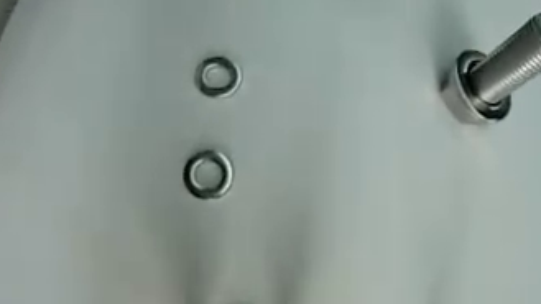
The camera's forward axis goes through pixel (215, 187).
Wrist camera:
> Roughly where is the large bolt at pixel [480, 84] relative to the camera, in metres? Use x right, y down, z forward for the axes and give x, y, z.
0.111, -0.044, 0.115
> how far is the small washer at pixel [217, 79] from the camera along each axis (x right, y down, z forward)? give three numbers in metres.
-0.002, -0.044, 0.140
